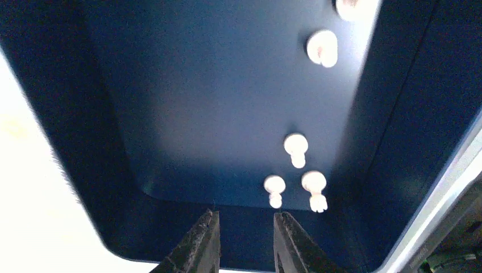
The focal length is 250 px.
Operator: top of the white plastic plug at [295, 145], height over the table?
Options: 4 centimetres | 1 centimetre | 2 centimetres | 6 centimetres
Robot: 2 centimetres
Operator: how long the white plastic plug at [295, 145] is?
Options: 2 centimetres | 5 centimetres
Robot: 2 centimetres
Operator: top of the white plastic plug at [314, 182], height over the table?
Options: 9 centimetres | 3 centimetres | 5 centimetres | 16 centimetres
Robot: 3 centimetres
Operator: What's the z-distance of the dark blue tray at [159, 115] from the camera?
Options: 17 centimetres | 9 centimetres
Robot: 17 centimetres
